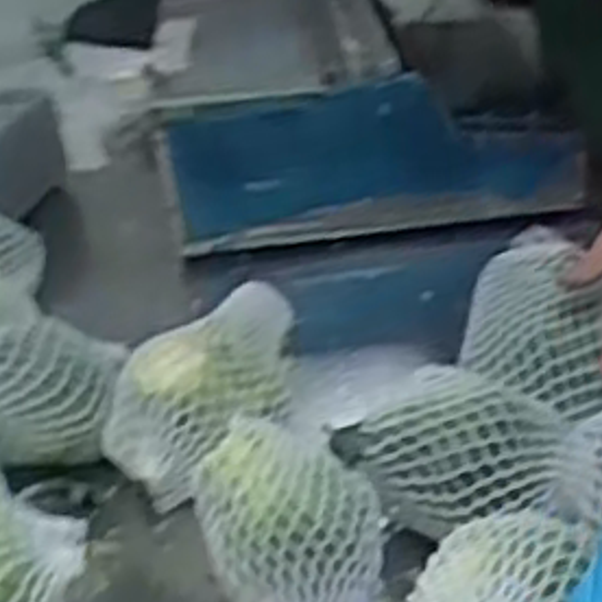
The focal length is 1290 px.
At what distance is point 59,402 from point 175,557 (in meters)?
0.15

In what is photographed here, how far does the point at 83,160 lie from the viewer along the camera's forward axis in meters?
1.68

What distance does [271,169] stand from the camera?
132.1cm

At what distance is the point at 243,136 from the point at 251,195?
0.06 m

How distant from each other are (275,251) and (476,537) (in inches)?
26.23

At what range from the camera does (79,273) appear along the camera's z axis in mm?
1370

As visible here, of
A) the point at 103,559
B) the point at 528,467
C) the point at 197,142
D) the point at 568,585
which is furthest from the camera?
the point at 197,142

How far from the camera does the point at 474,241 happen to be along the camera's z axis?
1.34 metres

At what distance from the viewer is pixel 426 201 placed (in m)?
1.35

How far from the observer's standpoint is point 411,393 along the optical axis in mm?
857

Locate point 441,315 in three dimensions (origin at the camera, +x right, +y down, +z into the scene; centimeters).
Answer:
(13.0, 1.3, 119.5)

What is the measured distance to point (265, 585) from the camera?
0.77 meters

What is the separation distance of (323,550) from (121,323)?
61.6 centimetres

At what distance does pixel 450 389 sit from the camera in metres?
0.85

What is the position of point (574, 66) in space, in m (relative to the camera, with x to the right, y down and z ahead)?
(0.277, -0.237, 1.314)

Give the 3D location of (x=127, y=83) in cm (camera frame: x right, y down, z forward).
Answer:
(-23.7, -29.8, 188.1)

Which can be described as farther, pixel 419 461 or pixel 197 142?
pixel 197 142

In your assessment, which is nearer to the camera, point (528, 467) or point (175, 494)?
point (528, 467)

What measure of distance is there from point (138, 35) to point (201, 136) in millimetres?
684

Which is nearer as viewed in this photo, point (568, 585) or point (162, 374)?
point (568, 585)

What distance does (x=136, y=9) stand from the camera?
198.1 cm

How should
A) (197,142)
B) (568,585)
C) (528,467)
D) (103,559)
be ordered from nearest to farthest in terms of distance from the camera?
(568,585)
(528,467)
(103,559)
(197,142)

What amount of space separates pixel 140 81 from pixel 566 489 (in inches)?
48.64
